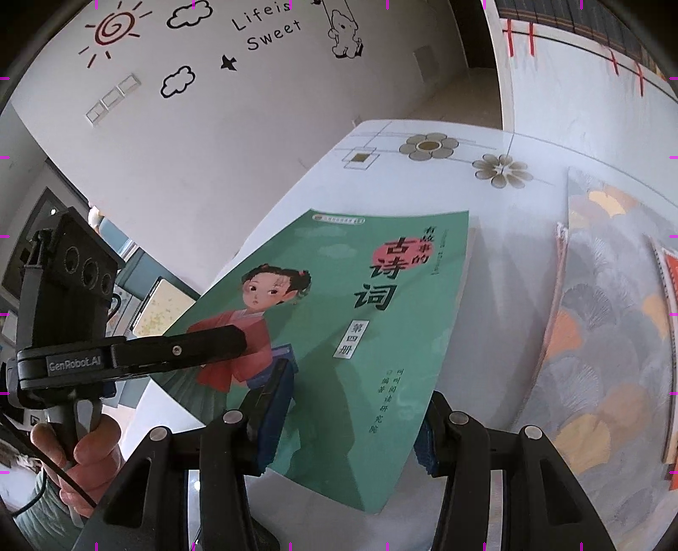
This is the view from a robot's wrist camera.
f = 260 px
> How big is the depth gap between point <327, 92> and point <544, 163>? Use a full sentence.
How much farther point <327, 92> is than point <544, 163> from the camera: 37.5 inches.
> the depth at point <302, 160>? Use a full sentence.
Along the camera's viewing axis, point <302, 160> is 50.1 inches out.
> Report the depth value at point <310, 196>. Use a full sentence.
Along the camera's viewing axis, point <310, 196> is 13.1 inches out.
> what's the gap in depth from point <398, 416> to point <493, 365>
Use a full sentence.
Point <493, 365> is farther from the camera than point <398, 416> by 2.4 inches.
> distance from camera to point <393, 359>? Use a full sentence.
The range from the camera to point <393, 359> is 4.4 inches.
